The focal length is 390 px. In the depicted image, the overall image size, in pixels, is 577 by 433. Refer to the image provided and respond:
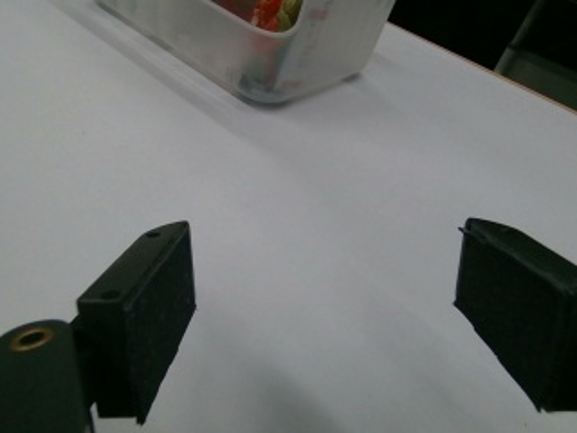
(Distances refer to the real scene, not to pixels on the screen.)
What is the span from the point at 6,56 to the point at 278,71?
172 millimetres

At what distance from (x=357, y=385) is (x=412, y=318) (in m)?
0.041

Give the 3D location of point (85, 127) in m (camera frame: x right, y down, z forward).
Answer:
(-0.109, -0.048, 0.212)

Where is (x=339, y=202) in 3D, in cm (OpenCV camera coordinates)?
(2.7, -0.7, 20.7)

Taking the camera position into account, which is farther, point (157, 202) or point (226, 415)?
point (157, 202)

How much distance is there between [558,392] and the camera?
0.070m

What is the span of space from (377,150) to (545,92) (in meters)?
1.608

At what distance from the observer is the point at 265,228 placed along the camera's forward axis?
0.184m

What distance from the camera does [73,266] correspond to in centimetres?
15.1

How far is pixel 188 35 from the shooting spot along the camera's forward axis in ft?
0.855

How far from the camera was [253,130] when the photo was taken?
9.44 inches

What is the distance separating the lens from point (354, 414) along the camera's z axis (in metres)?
0.132

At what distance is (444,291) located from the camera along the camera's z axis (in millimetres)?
178

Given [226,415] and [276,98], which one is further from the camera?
[276,98]

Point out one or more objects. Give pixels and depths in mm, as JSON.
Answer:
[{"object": "tray", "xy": [273, 49], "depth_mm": 223}]

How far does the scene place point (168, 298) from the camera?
0.270 feet

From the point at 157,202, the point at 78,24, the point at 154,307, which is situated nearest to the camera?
the point at 154,307

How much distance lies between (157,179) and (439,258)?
0.144m
